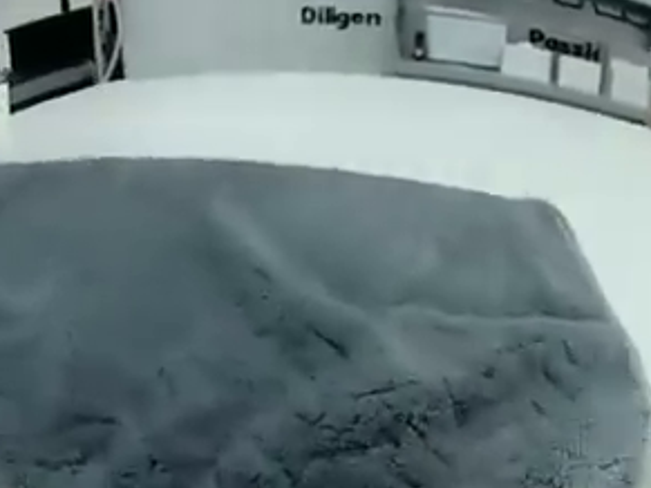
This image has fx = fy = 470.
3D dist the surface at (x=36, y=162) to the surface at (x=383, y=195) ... 38.4 centimeters
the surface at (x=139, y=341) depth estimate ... 18.3 centimeters
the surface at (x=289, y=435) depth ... 13.9 centimeters
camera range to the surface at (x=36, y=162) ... 45.4 centimeters
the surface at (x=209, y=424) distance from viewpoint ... 14.2 centimeters
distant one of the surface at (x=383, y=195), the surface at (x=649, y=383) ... the surface at (x=383, y=195)
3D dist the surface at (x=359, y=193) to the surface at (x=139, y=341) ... 19.8 centimeters
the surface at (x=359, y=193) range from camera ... 33.6 centimeters
